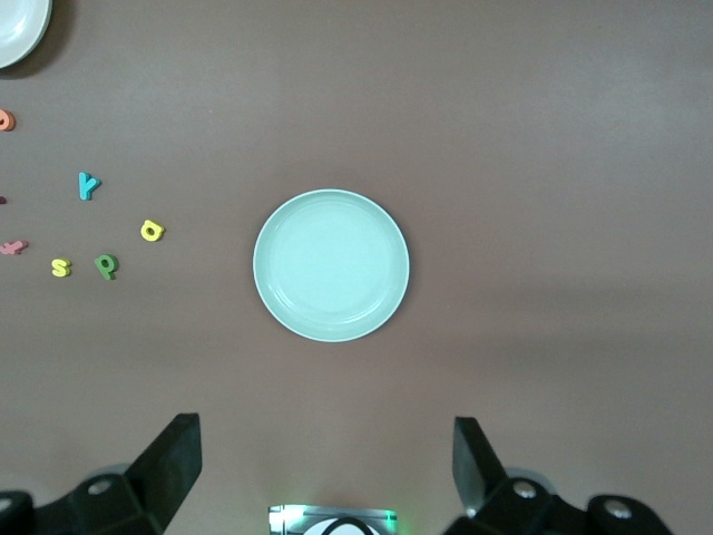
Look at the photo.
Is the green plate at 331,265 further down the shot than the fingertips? Nope
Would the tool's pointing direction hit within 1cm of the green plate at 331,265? Nope
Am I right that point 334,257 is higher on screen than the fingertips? Yep
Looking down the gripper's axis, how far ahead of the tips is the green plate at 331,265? 0.407m
